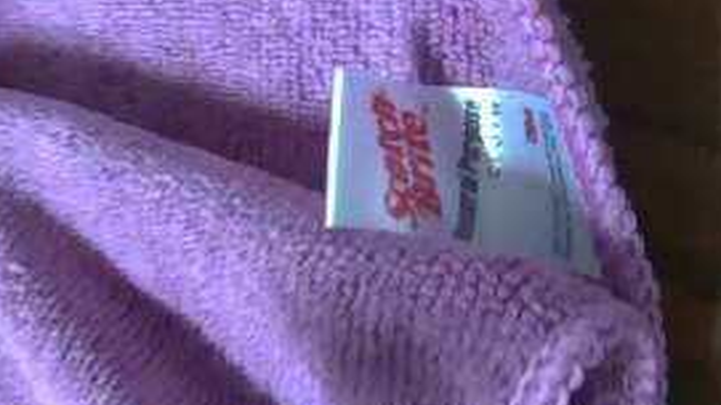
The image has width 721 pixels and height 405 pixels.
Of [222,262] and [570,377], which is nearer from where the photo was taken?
[570,377]

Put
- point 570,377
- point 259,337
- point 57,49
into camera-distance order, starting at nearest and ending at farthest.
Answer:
point 570,377, point 259,337, point 57,49

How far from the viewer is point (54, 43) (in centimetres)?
16.4

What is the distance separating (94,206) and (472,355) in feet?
0.230

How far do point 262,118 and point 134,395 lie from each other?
0.153ft

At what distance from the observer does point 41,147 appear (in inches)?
5.69

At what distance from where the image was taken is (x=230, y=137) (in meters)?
0.139

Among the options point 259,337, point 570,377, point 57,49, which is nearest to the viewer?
point 570,377

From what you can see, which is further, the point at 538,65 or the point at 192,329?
the point at 192,329

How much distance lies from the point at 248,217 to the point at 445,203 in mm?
28

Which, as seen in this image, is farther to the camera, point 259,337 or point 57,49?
point 57,49

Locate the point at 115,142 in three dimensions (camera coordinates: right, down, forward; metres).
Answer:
(-0.040, -0.010, 0.137)

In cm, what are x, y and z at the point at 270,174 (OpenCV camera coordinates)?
(-1.4, -0.4, 13.5)

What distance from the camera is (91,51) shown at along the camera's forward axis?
15.8 cm

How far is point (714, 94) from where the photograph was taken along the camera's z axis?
3.77 inches

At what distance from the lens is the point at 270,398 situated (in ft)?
0.396

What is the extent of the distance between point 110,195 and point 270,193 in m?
0.030

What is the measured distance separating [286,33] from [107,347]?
55mm

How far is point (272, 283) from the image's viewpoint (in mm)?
117

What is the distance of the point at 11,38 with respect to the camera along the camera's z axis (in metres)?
0.171

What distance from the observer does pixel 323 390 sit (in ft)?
0.368

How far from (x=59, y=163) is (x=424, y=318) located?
7.3 centimetres

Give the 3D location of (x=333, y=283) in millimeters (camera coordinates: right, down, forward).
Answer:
(-4, 11, 111)
